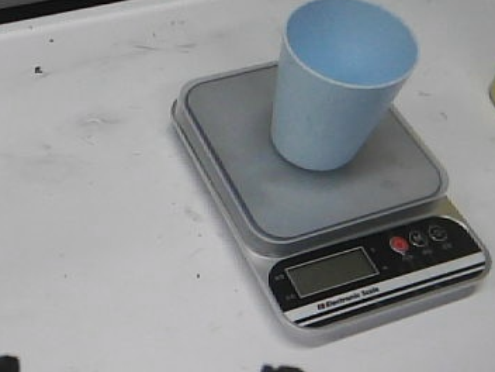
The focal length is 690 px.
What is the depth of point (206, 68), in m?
0.546
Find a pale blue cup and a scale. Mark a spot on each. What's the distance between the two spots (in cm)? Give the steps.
Pale blue cup: pixel (349, 52), depth ≈ 42.3 cm
Scale: pixel (362, 245), depth ≈ 42.9 cm
Difference across the image ≈ 11.8 cm
Depth difference = 42.9 - 42.3 = 0.6 cm
Straight-line distance = √(difference across the image² + depth difference²) = √(11.8² + 0.6²) = 11.8 cm
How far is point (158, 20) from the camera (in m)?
0.575
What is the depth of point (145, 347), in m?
0.405
